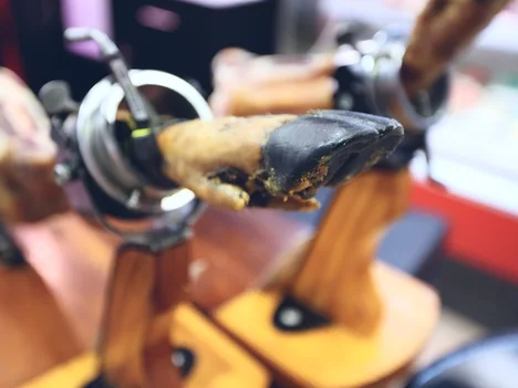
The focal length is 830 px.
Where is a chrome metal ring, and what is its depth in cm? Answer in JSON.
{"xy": [111, 150], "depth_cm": 53.2}
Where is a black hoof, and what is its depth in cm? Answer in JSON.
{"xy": [328, 147], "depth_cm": 41.2}
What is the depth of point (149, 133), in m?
0.52
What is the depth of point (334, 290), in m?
0.71
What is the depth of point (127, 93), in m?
0.53
